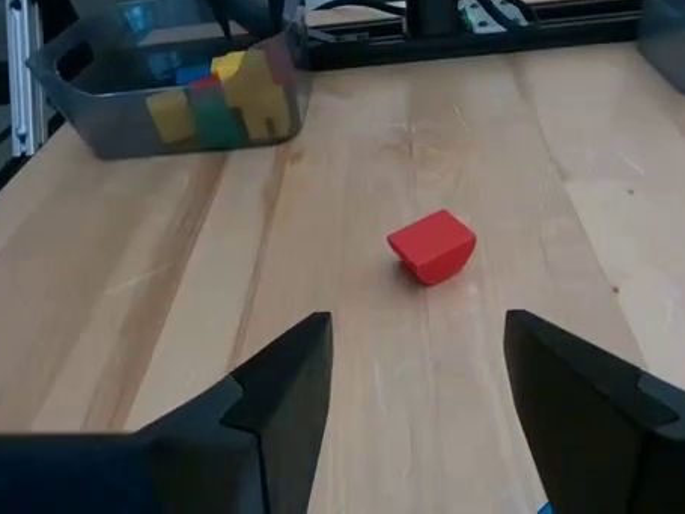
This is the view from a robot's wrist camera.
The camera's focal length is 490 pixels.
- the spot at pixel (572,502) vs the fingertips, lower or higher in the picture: lower
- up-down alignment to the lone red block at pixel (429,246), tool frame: 3.4 centimetres down
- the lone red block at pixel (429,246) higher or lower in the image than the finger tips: higher
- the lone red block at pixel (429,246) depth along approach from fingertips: 14.3 centimetres
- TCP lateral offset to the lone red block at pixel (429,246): 2.0 centimetres to the right
